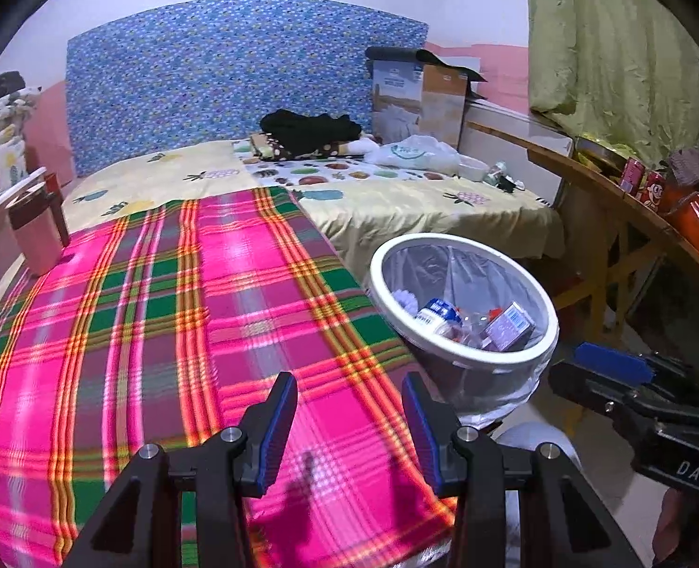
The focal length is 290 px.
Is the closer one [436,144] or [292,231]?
[292,231]

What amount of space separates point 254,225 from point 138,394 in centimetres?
27.8

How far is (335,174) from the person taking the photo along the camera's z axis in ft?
2.887

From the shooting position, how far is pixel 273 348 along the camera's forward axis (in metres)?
0.225

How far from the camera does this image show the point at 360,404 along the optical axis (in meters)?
0.192

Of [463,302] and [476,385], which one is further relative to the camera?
[463,302]

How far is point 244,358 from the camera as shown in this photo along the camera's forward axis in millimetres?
212

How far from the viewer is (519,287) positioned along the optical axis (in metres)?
0.361

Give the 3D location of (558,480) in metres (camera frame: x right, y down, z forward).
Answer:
(0.054, 0.049, 0.046)

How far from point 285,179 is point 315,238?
1.718 feet

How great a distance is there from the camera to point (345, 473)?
0.490ft

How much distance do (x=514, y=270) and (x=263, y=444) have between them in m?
0.401

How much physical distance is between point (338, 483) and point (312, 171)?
903 millimetres

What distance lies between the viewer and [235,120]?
1.164m

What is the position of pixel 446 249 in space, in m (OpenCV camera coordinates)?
(0.146, -0.053, 0.415)

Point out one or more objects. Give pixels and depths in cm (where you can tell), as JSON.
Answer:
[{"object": "white trash bin", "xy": [467, 350], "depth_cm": 23.2}, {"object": "pink container", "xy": [34, 237]}, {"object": "white plastic bag", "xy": [413, 155], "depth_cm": 101.7}, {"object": "cardboard box", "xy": [421, 97], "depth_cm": 102.4}, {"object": "wooden table", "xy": [626, 200]}, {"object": "pink plaid blanket", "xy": [167, 327], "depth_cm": 22.7}]

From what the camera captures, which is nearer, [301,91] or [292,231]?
[292,231]

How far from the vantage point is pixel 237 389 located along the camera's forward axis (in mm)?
189
